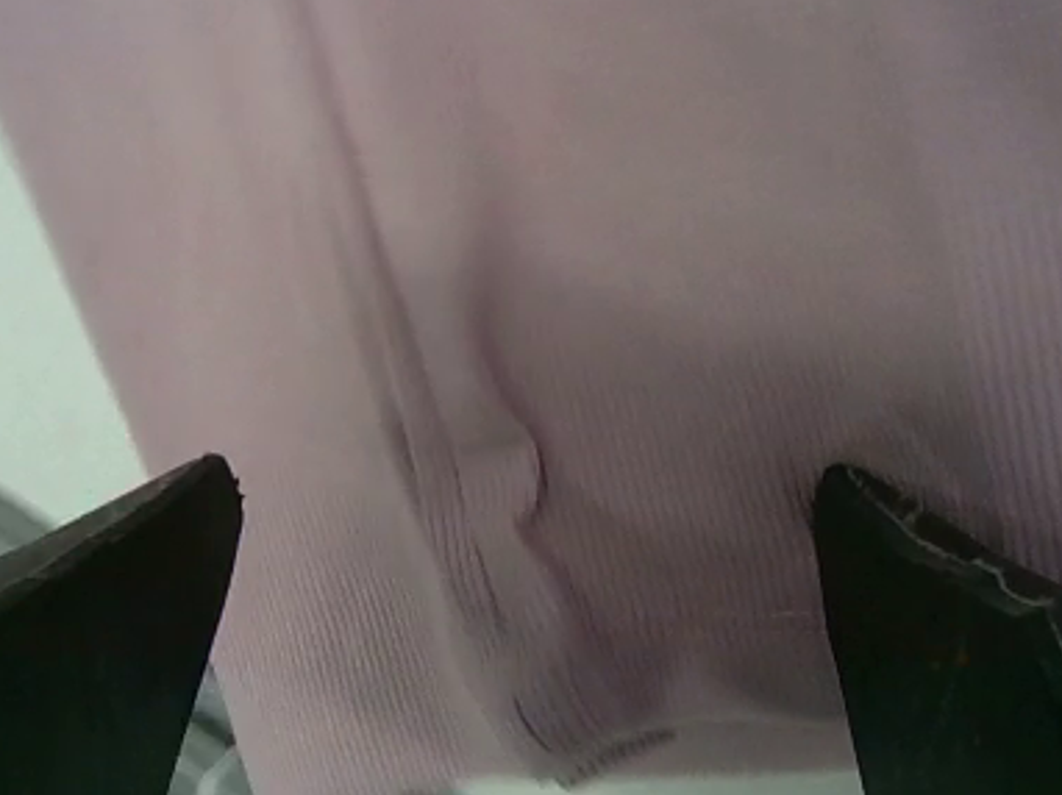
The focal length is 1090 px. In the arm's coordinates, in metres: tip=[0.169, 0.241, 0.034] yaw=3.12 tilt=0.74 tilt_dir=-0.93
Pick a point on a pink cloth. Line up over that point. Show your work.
Pink cloth: pixel (574, 118)
Spot straight below the gripper: (588, 449)
Offset right in the image ≈ -0.003 m
Offset up in the image ≈ 0.049 m
Image right, in the arm's axes = (cos(yaw), sin(yaw)) = (cos(3.12), sin(3.12)) = (-1.000, 0.022)
Image up, in the arm's axes = (-sin(yaw), cos(yaw)) = (-0.022, -1.000)
Move = offset right × image right + offset up × image up = -0.003 × (-1.000, 0.022) + 0.049 × (-0.022, -1.000) = (0.002, -0.049) m
New position = tip + move = (0.169, 0.241) + (0.002, -0.049) = (0.171, 0.192) m
Distance to move = √(0.002² + (-0.049)²) = 0.049 m
Lined up before the move (within 0.02 m)? 0.049 ≥ 0.02, so no
